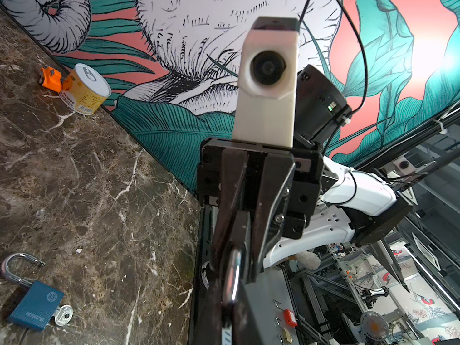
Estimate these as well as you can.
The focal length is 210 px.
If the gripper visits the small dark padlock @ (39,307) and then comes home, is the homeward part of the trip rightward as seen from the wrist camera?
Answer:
Yes
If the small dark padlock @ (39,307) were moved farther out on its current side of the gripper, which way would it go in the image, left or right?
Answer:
Left
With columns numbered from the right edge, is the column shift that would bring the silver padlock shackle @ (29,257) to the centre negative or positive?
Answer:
Negative
